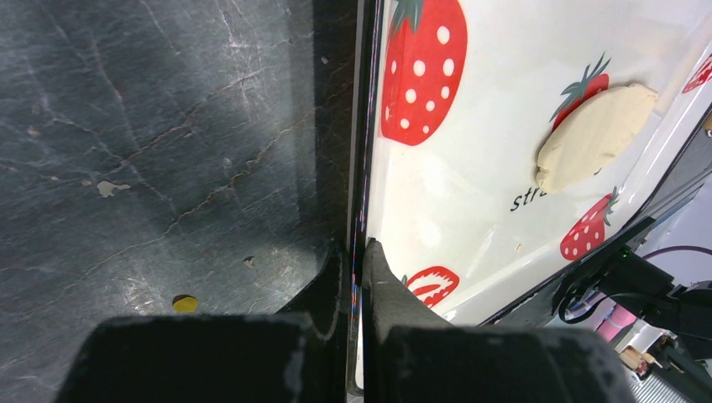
How far must the end effector move forward until its tips are level with the dough @ 597,130?
90 millimetres
The dough @ 597,130, left of the hand or right of it?
Right
